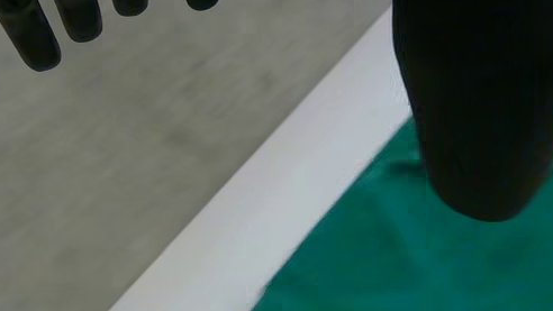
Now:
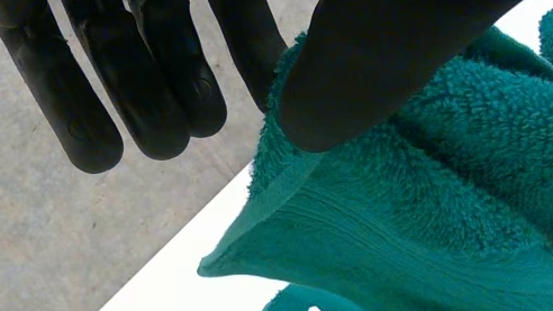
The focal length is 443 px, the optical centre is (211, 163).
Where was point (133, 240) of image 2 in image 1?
[107, 270]
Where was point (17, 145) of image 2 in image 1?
out of view
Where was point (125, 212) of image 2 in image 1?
[98, 240]
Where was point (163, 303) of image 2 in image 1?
out of view
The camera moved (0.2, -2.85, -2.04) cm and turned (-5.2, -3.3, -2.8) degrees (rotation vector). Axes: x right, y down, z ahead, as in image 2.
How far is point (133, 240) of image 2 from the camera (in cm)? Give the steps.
In image 1: (107, 270)
Lens distortion: small
Without the rotation = (107, 270) rotated by (5.2, 3.3, 2.8) degrees = (131, 223)
Disparity in y = 223 - 240 = -17 px
Pixels from centre = 223 - 163 = 60 px
Depth = (focal length · move down - pixels from centre · move ahead) / disparity = (443 · (-2.85) - 60 · (-2.04)) / (-17) = (-1262.55 - (-122.4)) / (-17) = -1140.15 / (-17) = 67.1 cm
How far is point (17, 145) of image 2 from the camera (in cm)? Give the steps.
In image 1: out of view, so can't triangulate
Estimated depth ≈ 61.8 cm
